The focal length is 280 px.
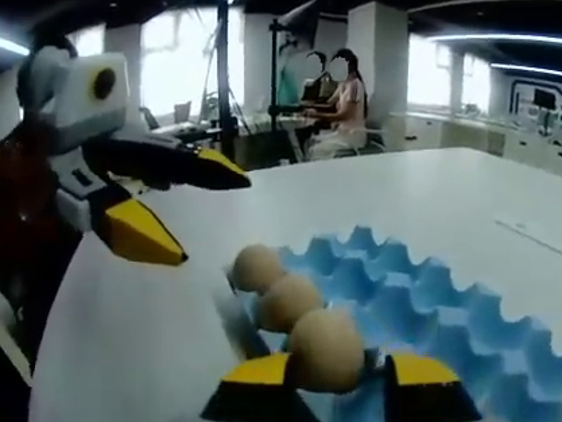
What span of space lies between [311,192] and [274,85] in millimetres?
1495

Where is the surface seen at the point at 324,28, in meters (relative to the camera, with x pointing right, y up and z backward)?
(0.600, 3.289, -4.308)

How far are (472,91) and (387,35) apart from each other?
2.961 m

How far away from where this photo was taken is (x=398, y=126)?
3.363 meters

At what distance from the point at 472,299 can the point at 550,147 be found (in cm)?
246.4

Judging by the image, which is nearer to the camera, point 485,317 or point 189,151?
point 485,317

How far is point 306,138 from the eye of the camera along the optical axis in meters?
2.289

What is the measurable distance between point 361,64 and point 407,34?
39.19 inches

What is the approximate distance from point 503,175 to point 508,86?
6774mm

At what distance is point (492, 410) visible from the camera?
0.083 metres

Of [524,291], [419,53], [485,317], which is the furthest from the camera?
[419,53]

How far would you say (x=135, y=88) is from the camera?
3.604m

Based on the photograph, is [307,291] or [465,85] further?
[465,85]

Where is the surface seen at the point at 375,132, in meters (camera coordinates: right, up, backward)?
(0.740, 0.642, -2.134)

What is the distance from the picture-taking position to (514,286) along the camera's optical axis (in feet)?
0.627

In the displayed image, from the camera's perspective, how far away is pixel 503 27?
2.969 m

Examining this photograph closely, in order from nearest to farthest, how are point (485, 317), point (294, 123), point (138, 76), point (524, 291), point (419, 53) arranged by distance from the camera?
point (485, 317) → point (524, 291) → point (294, 123) → point (138, 76) → point (419, 53)

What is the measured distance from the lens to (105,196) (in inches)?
4.81

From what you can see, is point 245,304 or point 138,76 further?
point 138,76

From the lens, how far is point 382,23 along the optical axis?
133.02 inches

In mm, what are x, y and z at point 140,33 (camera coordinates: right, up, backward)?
(-2304, 2668, -3320)

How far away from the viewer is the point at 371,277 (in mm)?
195
